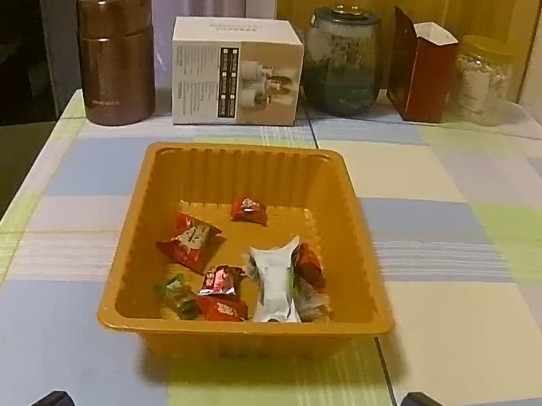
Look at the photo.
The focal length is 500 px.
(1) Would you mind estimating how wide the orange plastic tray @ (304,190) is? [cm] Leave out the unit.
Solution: 21.1
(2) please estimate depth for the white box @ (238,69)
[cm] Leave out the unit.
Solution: 64.4
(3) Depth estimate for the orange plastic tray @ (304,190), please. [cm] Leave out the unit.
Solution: 54.5
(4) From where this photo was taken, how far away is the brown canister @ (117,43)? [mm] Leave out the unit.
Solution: 621
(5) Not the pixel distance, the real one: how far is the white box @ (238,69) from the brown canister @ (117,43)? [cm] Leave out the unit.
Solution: 17.5
